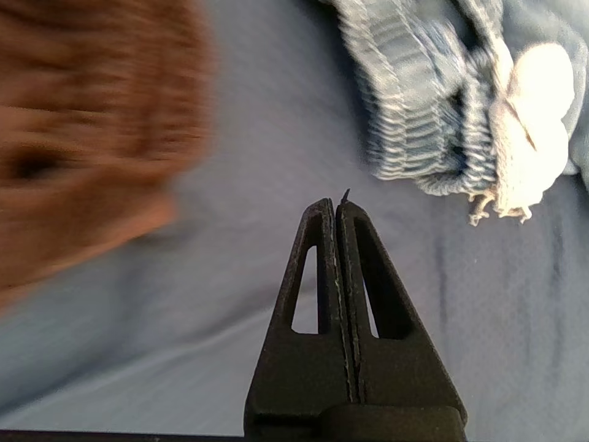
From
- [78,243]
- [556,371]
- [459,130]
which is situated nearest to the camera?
[78,243]

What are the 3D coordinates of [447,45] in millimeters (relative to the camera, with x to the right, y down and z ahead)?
(82, -94, 213)

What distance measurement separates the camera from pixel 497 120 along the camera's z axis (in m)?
0.214

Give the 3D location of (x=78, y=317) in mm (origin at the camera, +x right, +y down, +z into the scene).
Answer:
(-95, 43, 175)

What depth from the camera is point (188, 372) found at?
193 mm

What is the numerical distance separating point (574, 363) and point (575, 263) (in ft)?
0.271

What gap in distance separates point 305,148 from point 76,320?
0.139m

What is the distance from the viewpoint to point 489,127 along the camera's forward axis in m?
0.220

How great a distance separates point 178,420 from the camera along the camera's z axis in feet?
0.629

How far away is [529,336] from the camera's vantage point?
0.296m

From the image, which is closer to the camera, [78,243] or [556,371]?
[78,243]

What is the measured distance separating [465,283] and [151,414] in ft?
0.680

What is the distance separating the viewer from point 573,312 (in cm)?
31.5

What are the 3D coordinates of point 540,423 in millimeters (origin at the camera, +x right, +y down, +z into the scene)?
(193, 159, 306)

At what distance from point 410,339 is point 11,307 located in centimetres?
16.5

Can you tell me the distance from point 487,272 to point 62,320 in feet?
0.847

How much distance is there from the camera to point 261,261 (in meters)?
0.208

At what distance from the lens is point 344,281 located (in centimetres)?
9.5

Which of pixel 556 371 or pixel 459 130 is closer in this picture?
pixel 459 130

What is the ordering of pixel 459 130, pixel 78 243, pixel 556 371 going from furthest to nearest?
1. pixel 556 371
2. pixel 459 130
3. pixel 78 243

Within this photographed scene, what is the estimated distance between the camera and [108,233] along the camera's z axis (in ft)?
0.549

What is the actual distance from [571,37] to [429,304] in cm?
18.3

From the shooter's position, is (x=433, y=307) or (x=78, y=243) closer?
(x=78, y=243)
